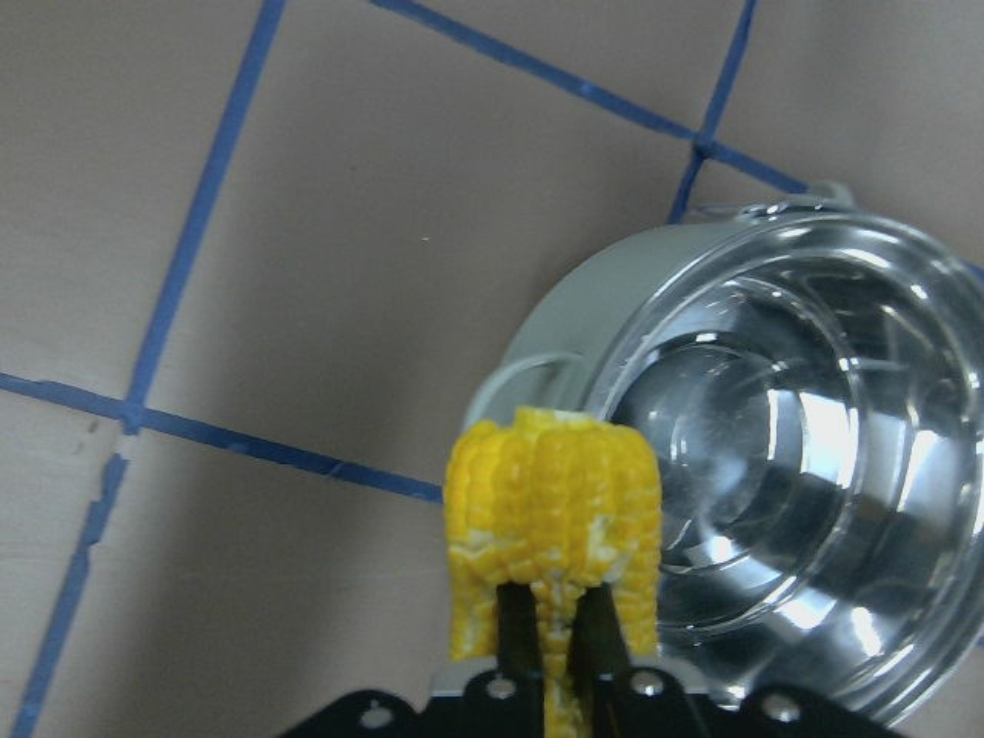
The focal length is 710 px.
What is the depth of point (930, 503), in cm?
35.6
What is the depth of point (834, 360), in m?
0.374
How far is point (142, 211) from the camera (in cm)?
34.3
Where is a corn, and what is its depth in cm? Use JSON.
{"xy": [551, 495], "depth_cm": 15.2}
